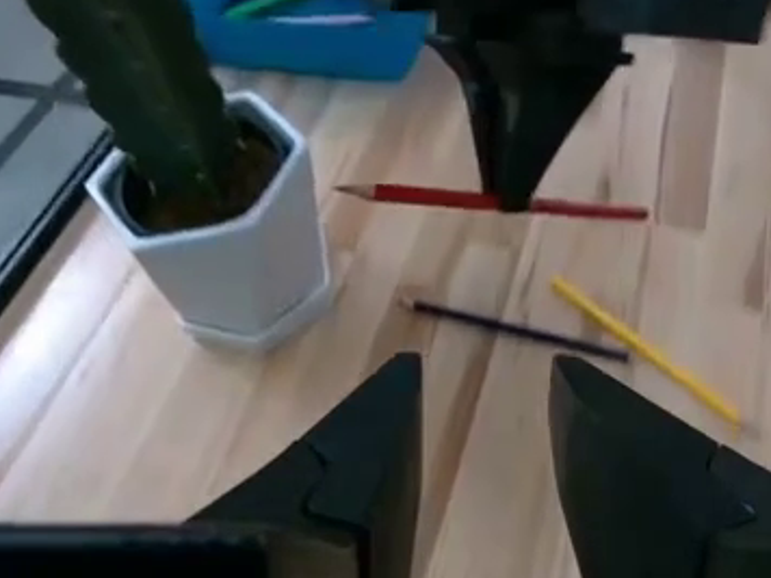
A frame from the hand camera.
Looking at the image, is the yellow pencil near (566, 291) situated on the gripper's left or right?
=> right
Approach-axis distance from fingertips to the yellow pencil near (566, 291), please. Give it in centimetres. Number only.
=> 38.9
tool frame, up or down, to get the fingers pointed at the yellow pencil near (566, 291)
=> down
